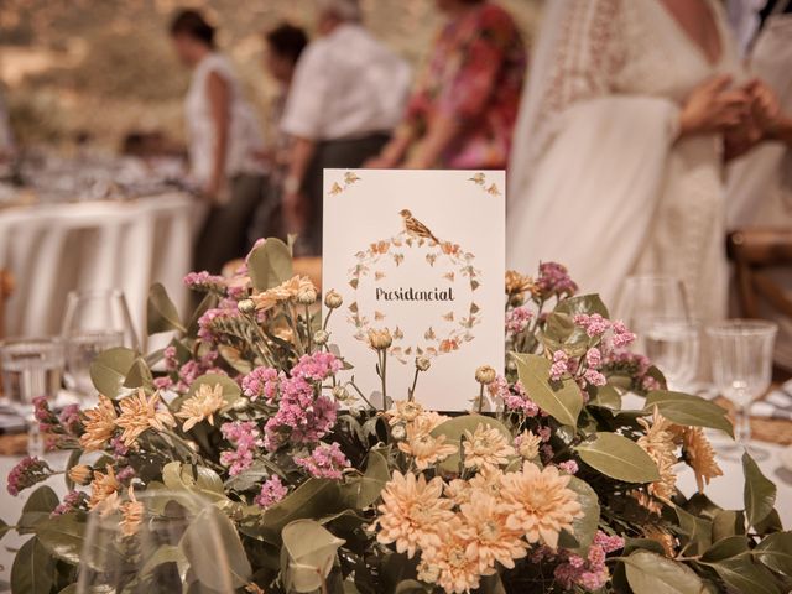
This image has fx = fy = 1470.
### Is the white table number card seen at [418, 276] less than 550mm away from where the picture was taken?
No.

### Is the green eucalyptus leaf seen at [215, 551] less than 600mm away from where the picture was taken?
No.

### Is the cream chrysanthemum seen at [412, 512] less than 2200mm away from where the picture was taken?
Yes.

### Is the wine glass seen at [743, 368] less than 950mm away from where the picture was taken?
No.

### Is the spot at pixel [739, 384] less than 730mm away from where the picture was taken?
No.

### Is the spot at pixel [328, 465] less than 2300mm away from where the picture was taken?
Yes.

